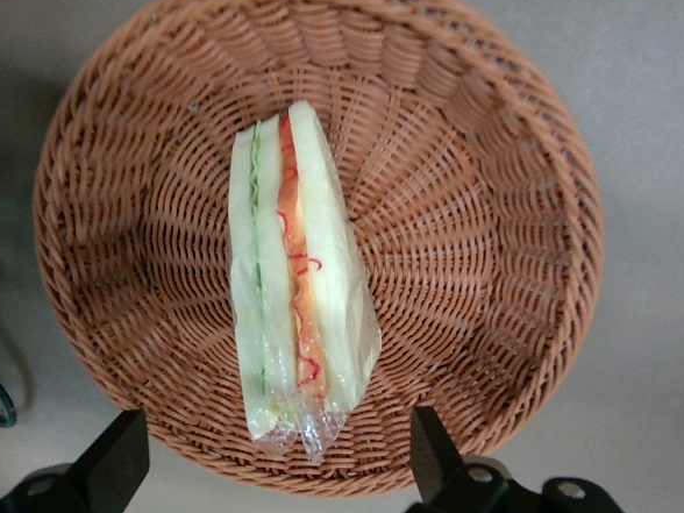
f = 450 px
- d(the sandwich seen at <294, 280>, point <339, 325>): 0.026 metres
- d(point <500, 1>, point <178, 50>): 0.162 metres
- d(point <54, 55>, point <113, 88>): 0.083 metres
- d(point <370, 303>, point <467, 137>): 0.101 metres
